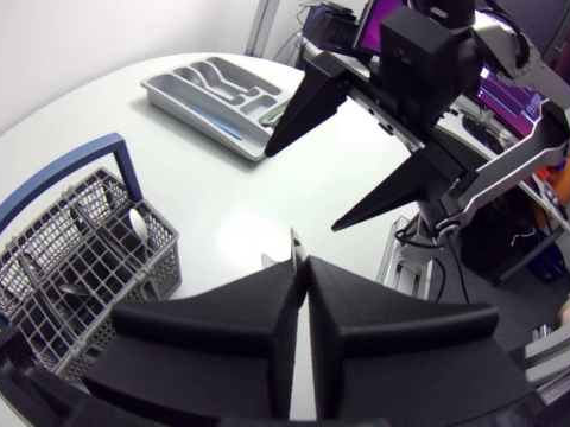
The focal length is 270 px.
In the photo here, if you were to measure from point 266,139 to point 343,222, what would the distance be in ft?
1.39

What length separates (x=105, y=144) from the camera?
185 mm

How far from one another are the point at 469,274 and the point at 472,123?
98.8cm

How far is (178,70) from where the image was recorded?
0.60m

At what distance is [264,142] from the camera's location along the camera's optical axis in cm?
56.2

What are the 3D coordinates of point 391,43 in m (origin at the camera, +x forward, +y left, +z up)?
(0.133, -0.065, 0.105)

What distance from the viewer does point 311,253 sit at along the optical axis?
43.5cm

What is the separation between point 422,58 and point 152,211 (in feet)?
0.90

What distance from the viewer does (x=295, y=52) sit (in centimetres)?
143.4

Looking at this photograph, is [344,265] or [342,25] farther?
[342,25]

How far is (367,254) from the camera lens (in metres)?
0.46

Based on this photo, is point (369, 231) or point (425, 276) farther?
point (369, 231)

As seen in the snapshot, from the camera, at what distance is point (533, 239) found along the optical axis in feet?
3.77

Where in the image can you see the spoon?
(296, 247)

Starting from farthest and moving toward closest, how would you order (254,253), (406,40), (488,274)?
(488,274), (254,253), (406,40)

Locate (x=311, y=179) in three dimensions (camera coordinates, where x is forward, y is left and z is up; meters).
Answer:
(0.545, -0.054, 0.069)

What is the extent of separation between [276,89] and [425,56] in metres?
0.62

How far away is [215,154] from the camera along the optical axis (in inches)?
20.30
